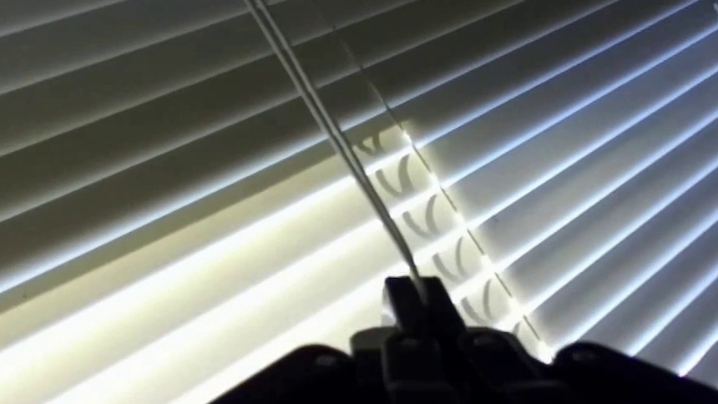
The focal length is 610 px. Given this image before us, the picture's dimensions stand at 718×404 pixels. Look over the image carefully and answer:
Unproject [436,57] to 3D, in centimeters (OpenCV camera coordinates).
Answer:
(3.6, -6.8, 29.9)

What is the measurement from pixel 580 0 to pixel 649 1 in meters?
0.05

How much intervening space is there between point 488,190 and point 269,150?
10.6cm

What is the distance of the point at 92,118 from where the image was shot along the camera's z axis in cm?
21.4

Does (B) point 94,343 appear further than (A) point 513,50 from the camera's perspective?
No

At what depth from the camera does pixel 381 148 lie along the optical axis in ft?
0.88

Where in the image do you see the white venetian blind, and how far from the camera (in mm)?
(20, 146), 200 mm

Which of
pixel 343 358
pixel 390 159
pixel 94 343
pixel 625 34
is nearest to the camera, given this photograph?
pixel 343 358

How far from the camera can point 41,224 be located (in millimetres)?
195

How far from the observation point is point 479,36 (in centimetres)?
31.5

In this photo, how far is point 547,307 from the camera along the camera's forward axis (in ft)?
0.92

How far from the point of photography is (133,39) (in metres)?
0.23

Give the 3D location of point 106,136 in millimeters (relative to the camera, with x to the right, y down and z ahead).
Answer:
(-90, -23, 214)

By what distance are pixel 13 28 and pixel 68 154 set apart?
4.9cm

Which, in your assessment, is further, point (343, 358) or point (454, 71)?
point (454, 71)

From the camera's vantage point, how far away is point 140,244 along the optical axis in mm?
207

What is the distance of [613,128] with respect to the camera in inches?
13.12

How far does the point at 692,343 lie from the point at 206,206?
0.810 feet
